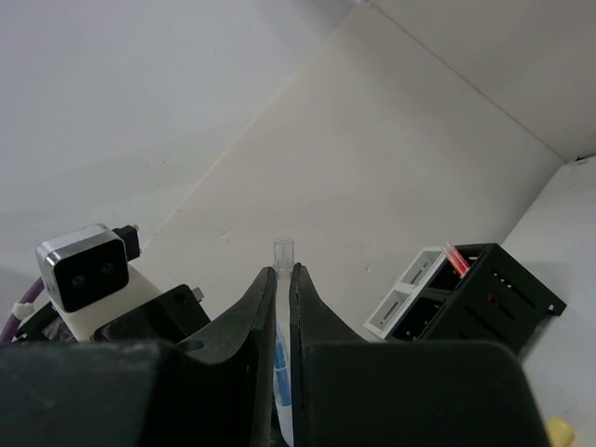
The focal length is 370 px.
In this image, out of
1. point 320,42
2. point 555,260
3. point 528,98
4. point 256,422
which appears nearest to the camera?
point 256,422

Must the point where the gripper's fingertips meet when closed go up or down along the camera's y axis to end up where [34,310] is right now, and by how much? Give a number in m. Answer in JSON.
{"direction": "down", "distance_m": 0.041}

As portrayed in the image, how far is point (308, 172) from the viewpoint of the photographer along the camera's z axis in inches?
30.06

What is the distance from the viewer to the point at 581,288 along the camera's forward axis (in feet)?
1.59

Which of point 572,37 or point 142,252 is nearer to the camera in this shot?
point 572,37

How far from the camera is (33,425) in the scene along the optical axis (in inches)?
1.14

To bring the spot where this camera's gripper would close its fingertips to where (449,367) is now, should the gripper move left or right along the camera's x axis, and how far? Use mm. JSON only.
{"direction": "right", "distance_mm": 18}

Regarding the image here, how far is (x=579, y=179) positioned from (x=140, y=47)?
909mm

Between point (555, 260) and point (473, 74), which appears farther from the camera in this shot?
point (473, 74)

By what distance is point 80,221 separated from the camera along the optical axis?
73.8cm

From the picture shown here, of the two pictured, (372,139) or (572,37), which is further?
(372,139)

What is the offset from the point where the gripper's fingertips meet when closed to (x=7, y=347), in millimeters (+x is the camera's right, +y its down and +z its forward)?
(-22, -8, -116)

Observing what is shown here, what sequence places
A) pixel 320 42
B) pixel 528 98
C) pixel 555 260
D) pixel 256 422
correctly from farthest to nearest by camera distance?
pixel 320 42 > pixel 528 98 > pixel 555 260 > pixel 256 422

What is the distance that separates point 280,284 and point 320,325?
0.04 metres

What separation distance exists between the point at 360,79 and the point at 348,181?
22.5 cm

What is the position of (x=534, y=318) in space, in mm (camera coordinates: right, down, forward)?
(309, 123, 480)

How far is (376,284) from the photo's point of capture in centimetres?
74.8

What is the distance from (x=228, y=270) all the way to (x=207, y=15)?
551mm

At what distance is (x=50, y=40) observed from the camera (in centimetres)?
76.4

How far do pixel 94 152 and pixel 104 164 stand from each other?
0.03 m

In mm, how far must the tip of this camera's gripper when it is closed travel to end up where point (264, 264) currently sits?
600

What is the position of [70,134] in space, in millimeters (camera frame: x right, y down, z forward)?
(-474, -189, 751)

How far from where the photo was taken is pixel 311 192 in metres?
0.76

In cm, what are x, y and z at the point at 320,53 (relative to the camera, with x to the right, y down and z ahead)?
(4.5, -37.2, 78.9)

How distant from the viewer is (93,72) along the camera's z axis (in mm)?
764

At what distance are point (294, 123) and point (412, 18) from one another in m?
0.33

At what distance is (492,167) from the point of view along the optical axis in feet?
2.56
